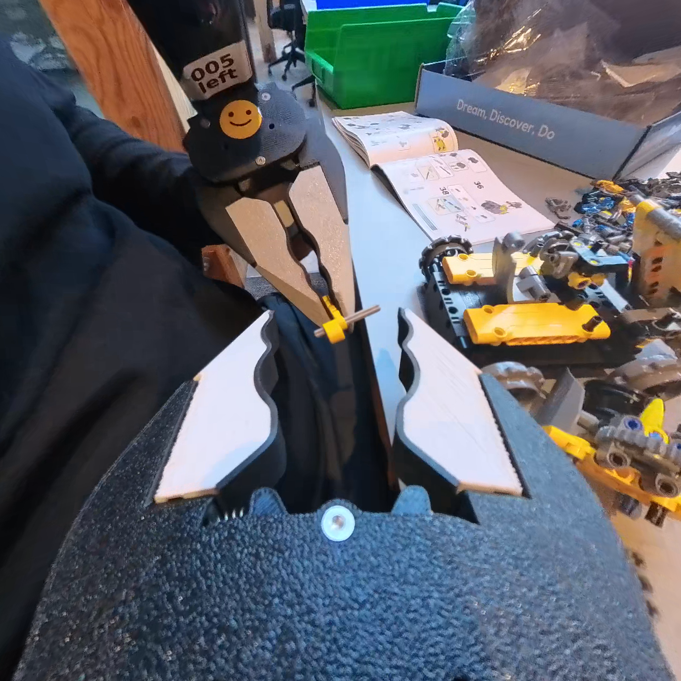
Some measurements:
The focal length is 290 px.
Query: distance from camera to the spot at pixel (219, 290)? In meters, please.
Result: 0.243 meters
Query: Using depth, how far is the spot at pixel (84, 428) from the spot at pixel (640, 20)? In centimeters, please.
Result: 65.1 centimeters
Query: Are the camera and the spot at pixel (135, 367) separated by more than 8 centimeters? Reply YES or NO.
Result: YES
